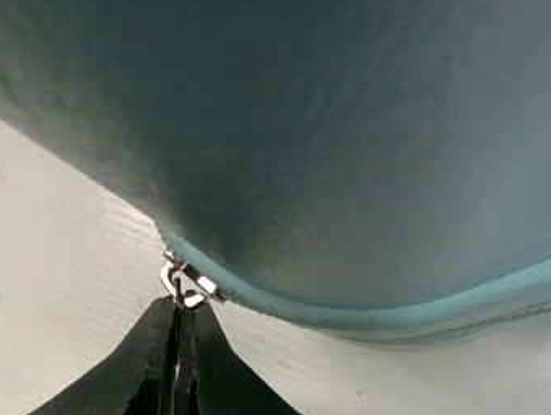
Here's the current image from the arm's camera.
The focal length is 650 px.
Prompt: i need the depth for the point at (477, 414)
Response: 214 mm

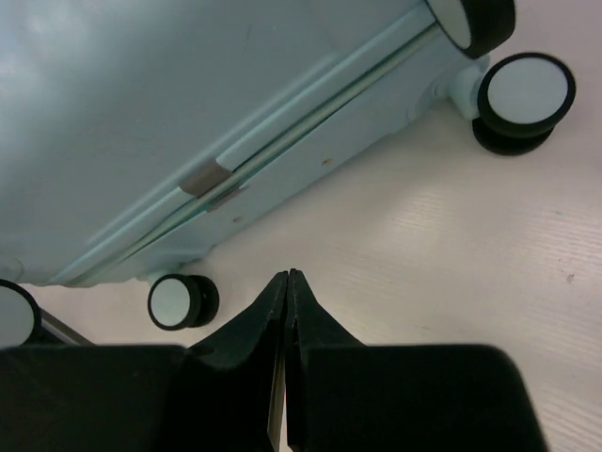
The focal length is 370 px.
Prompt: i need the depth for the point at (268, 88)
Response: 191 mm

